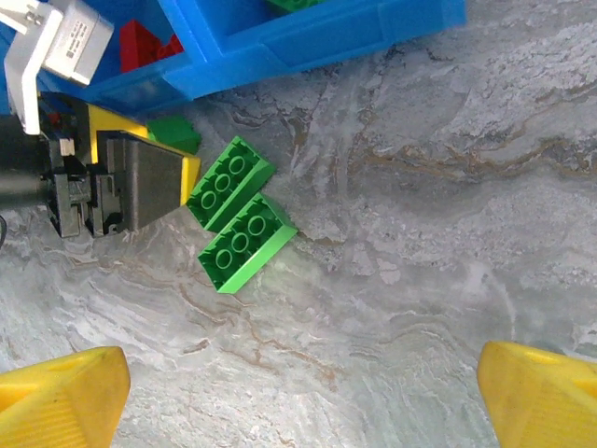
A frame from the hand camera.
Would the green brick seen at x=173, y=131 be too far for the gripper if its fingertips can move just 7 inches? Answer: yes
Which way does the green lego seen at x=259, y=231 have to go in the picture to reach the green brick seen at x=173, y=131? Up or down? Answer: up
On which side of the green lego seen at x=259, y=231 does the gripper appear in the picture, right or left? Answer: right
